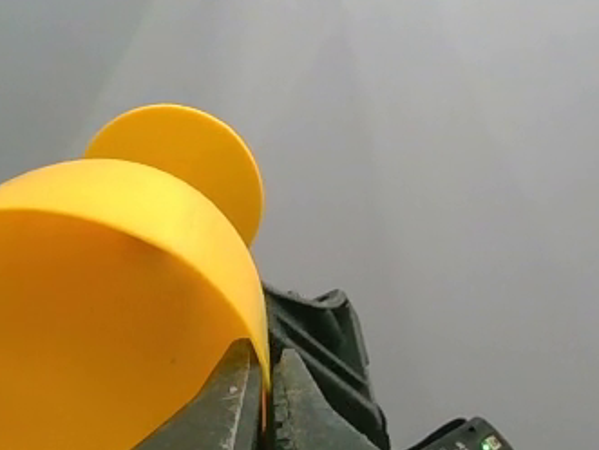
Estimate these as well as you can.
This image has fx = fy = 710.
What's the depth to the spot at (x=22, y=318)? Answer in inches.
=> The camera is 6.6 in from the spot at (x=22, y=318).
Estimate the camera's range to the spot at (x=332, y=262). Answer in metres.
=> It's about 0.846 m away.
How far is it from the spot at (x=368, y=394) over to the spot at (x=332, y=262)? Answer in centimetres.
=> Around 57.9 cm, point to point.
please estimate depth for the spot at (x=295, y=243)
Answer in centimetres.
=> About 86.5 cm.
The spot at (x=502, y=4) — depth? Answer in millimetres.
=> It's about 763 mm away.
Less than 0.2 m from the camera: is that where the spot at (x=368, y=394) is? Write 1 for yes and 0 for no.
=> 0
